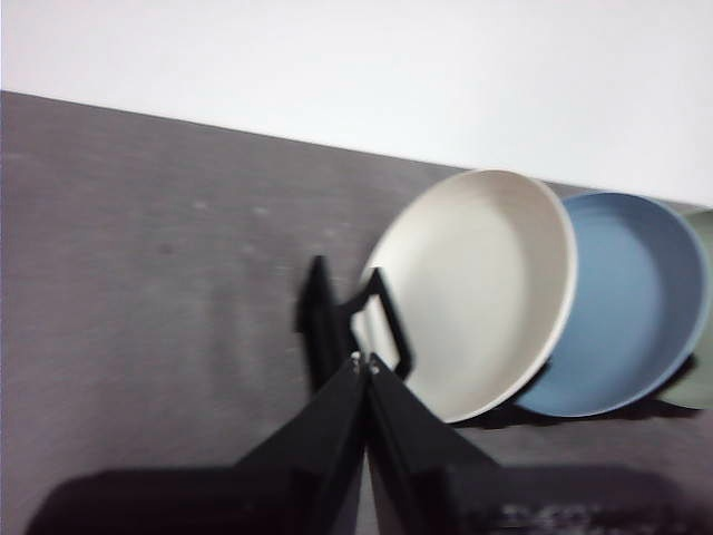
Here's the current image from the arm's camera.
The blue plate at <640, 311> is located 35.2 cm from the end effector's fingertips.
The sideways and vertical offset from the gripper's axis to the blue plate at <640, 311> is 22.0 cm right and 10.3 cm down.
